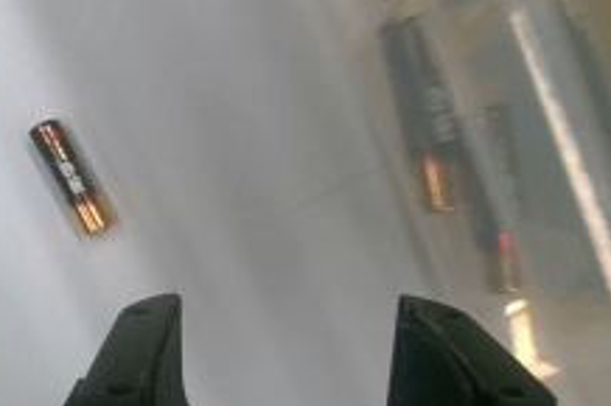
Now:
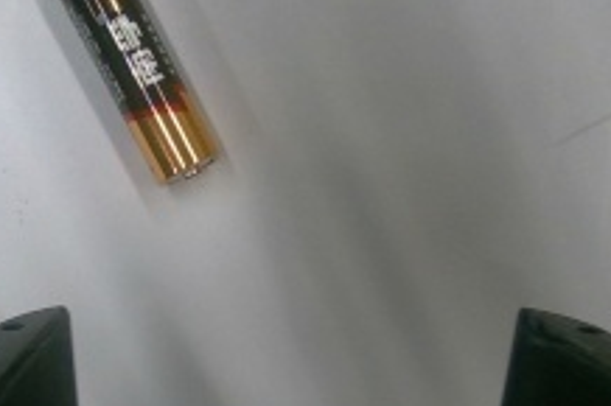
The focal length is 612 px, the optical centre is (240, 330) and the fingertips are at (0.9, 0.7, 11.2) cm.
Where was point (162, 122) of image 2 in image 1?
[86, 209]
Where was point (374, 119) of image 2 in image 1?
[196, 200]
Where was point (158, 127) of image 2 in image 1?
[84, 211]
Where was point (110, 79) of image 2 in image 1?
[60, 188]
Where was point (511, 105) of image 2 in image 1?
[268, 192]
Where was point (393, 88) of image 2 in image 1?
[205, 184]
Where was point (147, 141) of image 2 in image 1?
[78, 217]
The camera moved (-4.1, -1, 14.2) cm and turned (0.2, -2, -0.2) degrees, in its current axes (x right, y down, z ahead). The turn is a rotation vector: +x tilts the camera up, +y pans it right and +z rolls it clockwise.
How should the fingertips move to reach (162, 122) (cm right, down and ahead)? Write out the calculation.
In image 1: (86, 209)
Lens distortion: small
Corrected for the turn = (86, 209) rotated by (-0.2, 2, 0.2) degrees = (109, 212)
Disparity in y = 212 - 122 = 90 px
Pixels from centre = 212 - 330 = -118 px
Depth = (focal length * move down - pixels from centre * move ahead) / disparity = (612 * (-1) - (-118) * 14.2) / 90 = (-612 - (-1675.6)) / 90 = 1063.6 / 90 = 11.8 cm
Right of the camera = (x - centre x) * depth / focal length = (162 - 240) * 11.8 / 612 = -1.5 cm
Down from the camera = (y - centre y) * depth / focal length = (122 - 330) * 11.8 / 612 = -4.0 cm
From the fingertips = (right, down, depth) - fingertips = (-1.5, -4.0, 11.8) - (0.9, 0.7, 11.2) = (-2.4, -4.7, 0.6) cm
Between the fingers? no
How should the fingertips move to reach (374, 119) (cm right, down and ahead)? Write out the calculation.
In image 1: (196, 200)
Lens distortion: small
Corrected for the turn = (196, 200) rotated by (-0.2, 2, 0.2) degrees = (218, 202)
Disparity in x = 218 - 374 = -156 px
Pixels from centre = 218 - 240 = -22 px
Depth = (focal length * move right - pixels from centre * move ahead) / disparity = (612 * (-4.1) - (-22) * 14.2) / (-156) = (-2509.2 - (-312.4)) / (-156) = -2196.8 / (-156) = 14.1 cm
Right of the camera = (x - centre x) * depth / focal length = (374 - 240) * 14.1 / 612 = 3.1 cm
Down from the camera = (y - centre y) * depth / focal length = (119 - 330) * 14.1 / 612 = -4.9 cm
From the fingertips = (right, down, depth) - fingertips = (3.1, -4.9, 14.1) - (0.9, 0.7, 11.2) = (2.2, -5.6, 2.9) cm
Between the fingers? no
